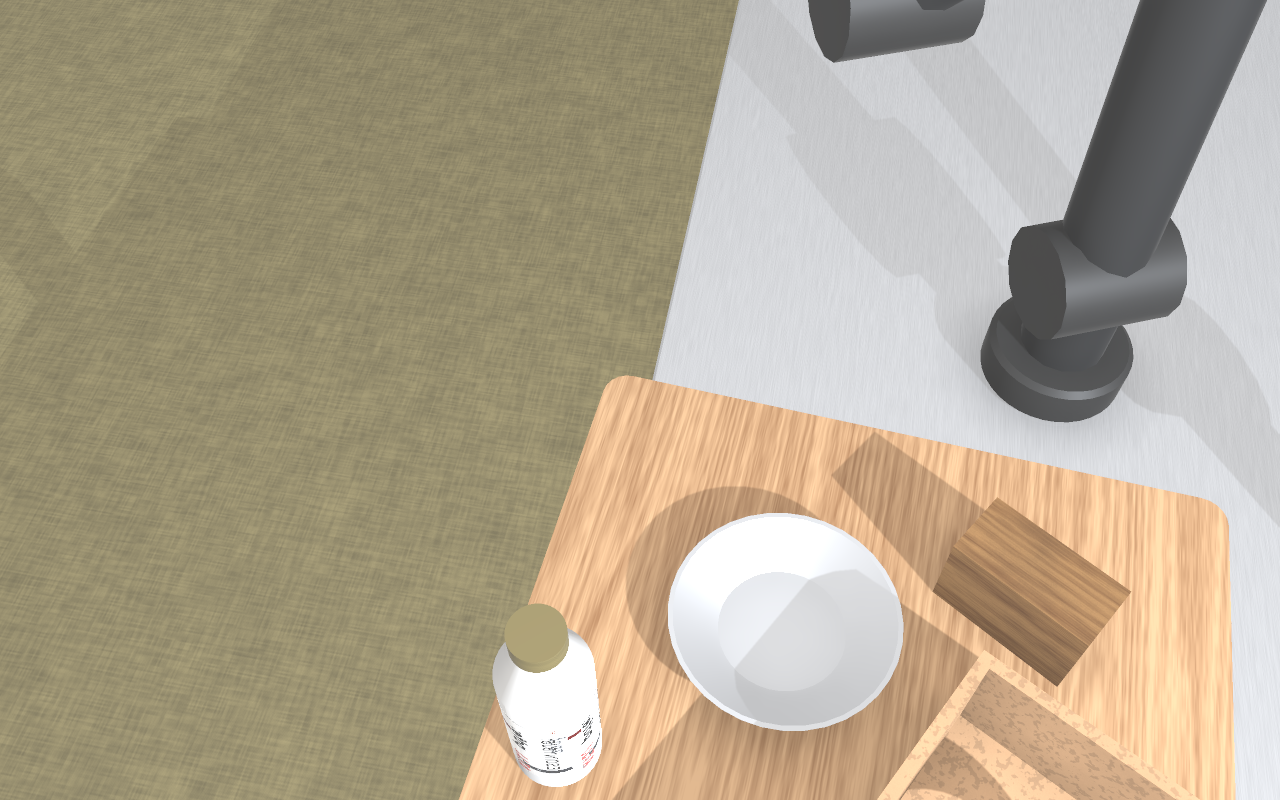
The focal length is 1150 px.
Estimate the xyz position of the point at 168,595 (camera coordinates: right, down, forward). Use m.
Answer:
(-0.669, 0.277, 1.633)

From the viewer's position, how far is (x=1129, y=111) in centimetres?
62.7

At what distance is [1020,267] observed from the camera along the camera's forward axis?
0.755 metres

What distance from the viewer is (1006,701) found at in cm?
63.2

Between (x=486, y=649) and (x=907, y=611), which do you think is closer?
(x=907, y=611)

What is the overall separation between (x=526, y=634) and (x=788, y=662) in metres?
0.215

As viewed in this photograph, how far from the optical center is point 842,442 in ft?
2.607

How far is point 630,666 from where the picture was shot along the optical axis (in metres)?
0.703

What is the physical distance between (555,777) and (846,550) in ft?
0.742

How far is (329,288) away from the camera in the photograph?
1959mm

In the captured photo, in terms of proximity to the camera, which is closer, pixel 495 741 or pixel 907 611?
pixel 495 741

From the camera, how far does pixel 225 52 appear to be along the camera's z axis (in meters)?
2.318

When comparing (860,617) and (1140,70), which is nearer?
(1140,70)

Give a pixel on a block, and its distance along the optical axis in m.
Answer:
[1028, 590], 0.663 m

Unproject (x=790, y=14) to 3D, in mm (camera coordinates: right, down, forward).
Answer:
(139, -357, 1065)

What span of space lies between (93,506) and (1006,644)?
4.760 ft

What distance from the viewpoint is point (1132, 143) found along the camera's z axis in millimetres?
636

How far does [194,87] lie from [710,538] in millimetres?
1919
